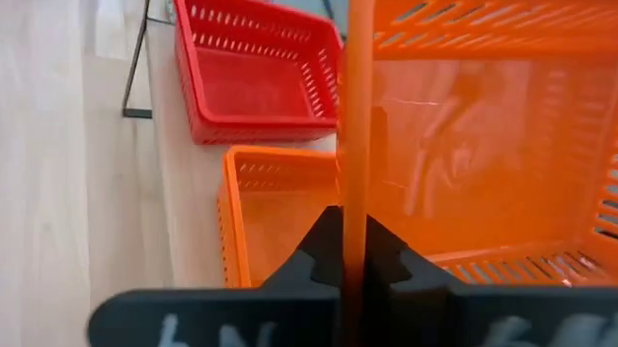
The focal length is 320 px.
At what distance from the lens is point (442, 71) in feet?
0.546

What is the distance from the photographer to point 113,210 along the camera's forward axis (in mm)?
338

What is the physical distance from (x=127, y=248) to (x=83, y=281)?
0.046 m

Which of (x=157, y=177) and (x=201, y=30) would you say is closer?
(x=201, y=30)

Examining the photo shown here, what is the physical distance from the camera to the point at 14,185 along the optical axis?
297 millimetres

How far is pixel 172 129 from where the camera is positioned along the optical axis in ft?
0.838

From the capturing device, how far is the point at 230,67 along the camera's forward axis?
1.017 feet

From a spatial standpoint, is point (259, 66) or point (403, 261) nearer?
point (403, 261)

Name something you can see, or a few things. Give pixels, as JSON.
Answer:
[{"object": "orange shelf basket", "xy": [276, 218]}]

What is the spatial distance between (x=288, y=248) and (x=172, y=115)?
0.144 metres

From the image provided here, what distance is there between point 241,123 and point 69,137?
22.4cm

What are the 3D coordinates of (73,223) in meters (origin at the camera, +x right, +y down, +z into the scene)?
(-0.232, 0.049, 0.314)

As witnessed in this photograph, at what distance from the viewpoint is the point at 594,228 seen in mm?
197

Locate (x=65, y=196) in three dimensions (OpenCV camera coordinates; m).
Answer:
(-0.243, 0.023, 0.317)

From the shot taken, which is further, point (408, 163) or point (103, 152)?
point (103, 152)

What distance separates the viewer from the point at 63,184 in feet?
1.049

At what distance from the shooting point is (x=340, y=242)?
0.078 m

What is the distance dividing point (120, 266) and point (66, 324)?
62 mm
